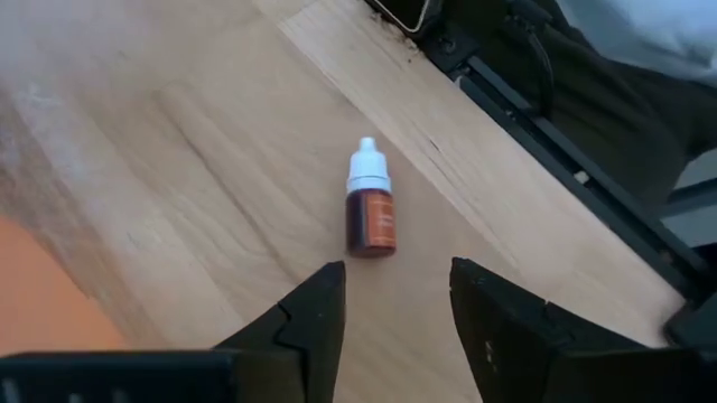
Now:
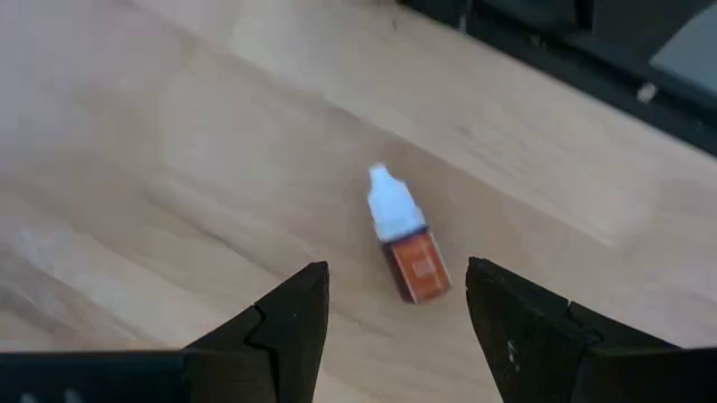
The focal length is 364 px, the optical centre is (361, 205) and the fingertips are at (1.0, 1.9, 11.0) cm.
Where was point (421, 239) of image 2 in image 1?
[387, 199]
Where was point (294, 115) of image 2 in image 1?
[306, 87]
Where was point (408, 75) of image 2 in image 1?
[407, 95]
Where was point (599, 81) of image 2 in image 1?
[548, 155]
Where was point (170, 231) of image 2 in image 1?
[161, 133]
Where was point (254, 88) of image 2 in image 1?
[285, 59]
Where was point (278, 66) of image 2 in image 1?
[310, 51]
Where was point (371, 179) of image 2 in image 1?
[359, 144]
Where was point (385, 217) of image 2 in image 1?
[361, 173]
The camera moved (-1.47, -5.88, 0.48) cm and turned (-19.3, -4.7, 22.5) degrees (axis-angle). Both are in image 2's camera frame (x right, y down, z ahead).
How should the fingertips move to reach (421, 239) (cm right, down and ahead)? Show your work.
Same point in image 1: (387, 199)
Lens distortion: small
Without the rotation = (387, 199) rotated by (19.3, 4.7, -22.5) degrees = (390, 57)
Shift in y = 57 − 239 = -182 px
Pixels from centre = 57 − 205 = -148 px
Depth = (focal length × move down − pixels from centre × move ahead) ÷ shift = (364 × (-5.88) − (-148) × 0.48) ÷ (-182) = (-2140.32 − (-71.04)) ÷ (-182) = -2069.28 ÷ (-182) = 11.4 cm
Right of the camera = (x − centre x) × depth ÷ focal length = (421 − 361) × 11.4 ÷ 364 = 1.9 cm
Down from the camera = (y − centre y) × depth ÷ focal length = (239 − 205) × 11.4 ÷ 364 = 1.1 cm
Offset = (right, down, depth) − fingertips = (1.9, 1.1, 11.4) − (1.0, 1.9, 11.0) = (0.9, -0.8, 0.4) cm
Would closing now pinch that exact spot? maybe
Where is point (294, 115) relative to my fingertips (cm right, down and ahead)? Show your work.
Same point in image 1: (306, 87)
Lens distortion: small
Without the rotation = (306, 87) rotated by (19.3, 4.7, -22.5) degrees = (255, -33)
Shift in y = -33 − 115 = -148 px
Pixels from centre = -33 − 205 = -238 px
Depth = (focal length × move down − pixels from centre × move ahead) ÷ shift = (364 × (-5.88) − (-238) × 0.48) ÷ (-148) = (-2140.32 − (-114.24)) ÷ (-148) = -2026.08 ÷ (-148) = 13.7 cm
Right of the camera = (x − centre x) × depth ÷ focal length = (294 − 361) × 13.7 ÷ 364 = -2.5 cm
Down from the camera = (y − centre y) × depth ÷ focal length = (115 − 205) × 13.7 ÷ 364 = -3.4 cm
Offset = (right, down, depth) − fingertips = (-2.5, -3.4, 13.7) − (1.0, 1.9, 11.0) = (-3.5, -5.3, 2.7) cm
Would closing now pinch that exact spot? no
